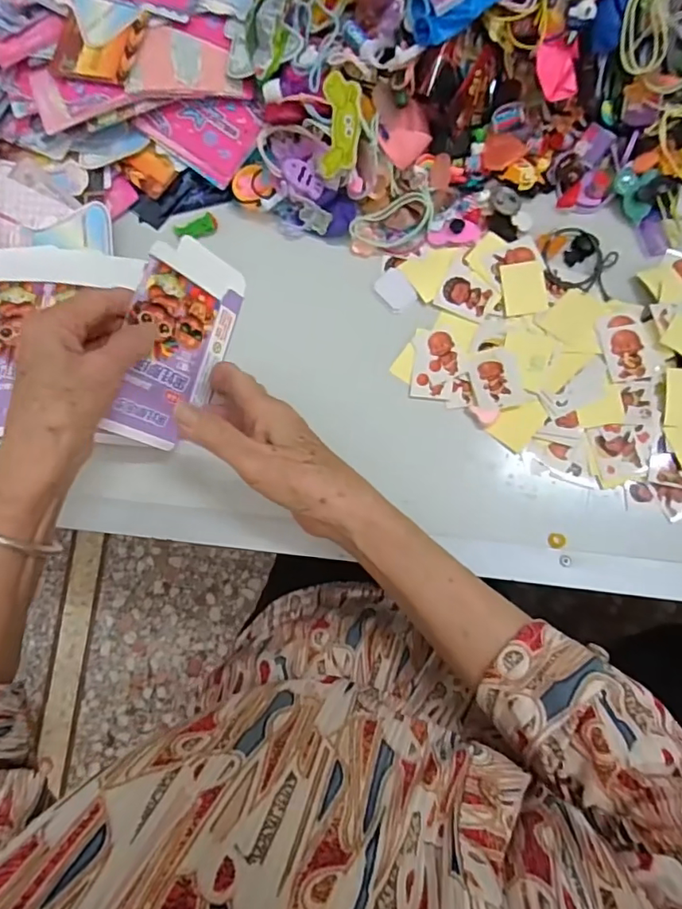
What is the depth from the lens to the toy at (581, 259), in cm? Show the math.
Opposite edges: (540, 254), (618, 254)
Physical size across the line of sight ≈ 5.7 cm
Apparent size = 618 − 540 = 78 px
Focal length ≈ 550 px
Distance = focal length × physical size ÷ apparent size = 550 × 5.7 ÷ 78 = 40.2 cm
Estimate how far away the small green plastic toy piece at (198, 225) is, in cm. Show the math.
Opposite edges: (177, 237), (215, 218)
Physical size across the line of sight ≈ 3.5 cm
Apparent size = √((215 − 177)² + (237 − 218)²) = 42 px
Distance = focal length × physical size ÷ apparent size = 550 × 3.5 ÷ 42 = 45.8 cm
